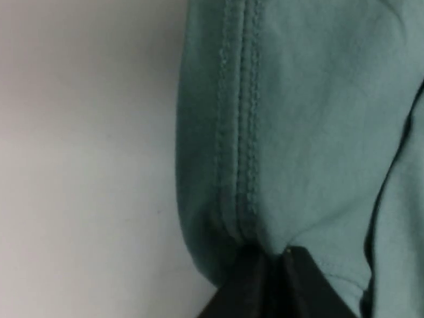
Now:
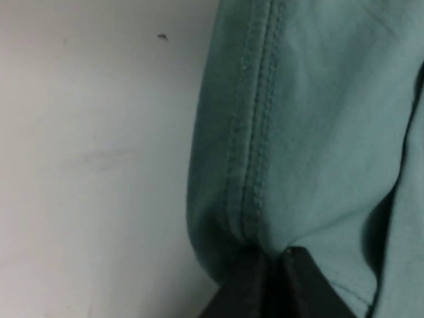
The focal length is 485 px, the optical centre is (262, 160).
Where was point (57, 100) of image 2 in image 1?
out of view
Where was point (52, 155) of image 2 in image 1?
out of view
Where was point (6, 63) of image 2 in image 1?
out of view
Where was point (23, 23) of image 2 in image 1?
out of view
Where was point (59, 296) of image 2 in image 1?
out of view
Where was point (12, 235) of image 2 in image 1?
out of view
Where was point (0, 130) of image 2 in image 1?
out of view
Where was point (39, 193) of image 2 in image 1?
out of view
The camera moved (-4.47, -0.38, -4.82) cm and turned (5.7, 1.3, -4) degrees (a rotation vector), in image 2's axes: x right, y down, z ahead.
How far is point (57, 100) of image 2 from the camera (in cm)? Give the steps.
Same point in image 1: out of view, so can't triangulate
Depth ≈ 16.8 cm
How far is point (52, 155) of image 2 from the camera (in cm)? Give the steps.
Same point in image 1: out of view, so can't triangulate
Depth ≈ 16.9 cm
